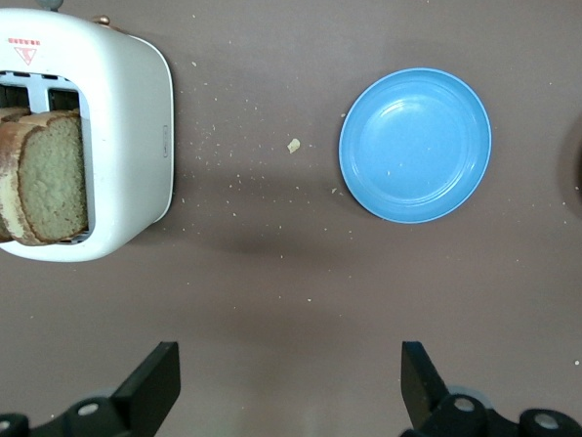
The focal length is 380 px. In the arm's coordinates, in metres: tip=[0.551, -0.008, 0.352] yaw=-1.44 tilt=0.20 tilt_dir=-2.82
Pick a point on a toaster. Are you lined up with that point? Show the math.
Toaster: pixel (63, 61)
Spot straight below the gripper: (297, 177)
Offset right in the image ≈ -0.186 m
Offset up in the image ≈ 0.138 m
Image right, in the arm's axes = (cos(yaw), sin(yaw)) = (cos(-1.44), sin(-1.44)) = (0.130, -0.991)
Image up, in the arm's axes = (-sin(yaw), cos(yaw)) = (0.991, 0.130)
Move = offset right × image right + offset up × image up = -0.186 × (0.130, -0.991) + 0.138 × (0.991, 0.130) = (0.113, 0.202) m
New position = tip + move = (0.551, -0.008) + (0.113, 0.202) = (0.664, 0.194) m
Distance to move = √(0.113² + 0.202²) = 0.231 m
Lined up (within 0.02 m)? 0.231 ≥ 0.02, so no
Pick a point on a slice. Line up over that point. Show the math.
Slice: pixel (42, 163)
Spot straight below the gripper: (297, 177)
Offset right in the image ≈ -0.196 m
Offset up in the image ≈ 0.060 m
Image right, in the arm's axes = (cos(yaw), sin(yaw)) = (cos(-1.44), sin(-1.44)) = (0.130, -0.991)
Image up, in the arm's axes = (-sin(yaw), cos(yaw)) = (0.991, 0.130)
Move = offset right × image right + offset up × image up = -0.196 × (0.130, -0.991) + 0.060 × (0.991, 0.130) = (0.034, 0.202) m
New position = tip + move = (0.551, -0.008) + (0.034, 0.202) = (0.585, 0.194) m
Distance to move = √(0.034² + 0.202²) = 0.205 m
Lined up before moving (within 0.02 m)? 0.205 ≥ 0.02, so no
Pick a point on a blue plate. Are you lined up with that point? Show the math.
Blue plate: pixel (415, 134)
Spot straight below the gripper: (297, 177)
Offset right in the image ≈ 0.157 m
Offset up in the image ≈ 0.054 m
Image right, in the arm's axes = (cos(yaw), sin(yaw)) = (cos(-1.44), sin(-1.44)) = (0.130, -0.991)
Image up, in the arm's axes = (-sin(yaw), cos(yaw)) = (0.991, 0.130)
Move = offset right × image right + offset up × image up = 0.157 × (0.130, -0.991) + 0.054 × (0.991, 0.130) = (0.074, -0.149) m
New position = tip + move = (0.551, -0.008) + (0.074, -0.149) = (0.625, -0.157) m
Distance to move = √(0.074² + (-0.149)²) = 0.166 m
Lined up (within 0.02 m)? 0.166 ≥ 0.02, so no
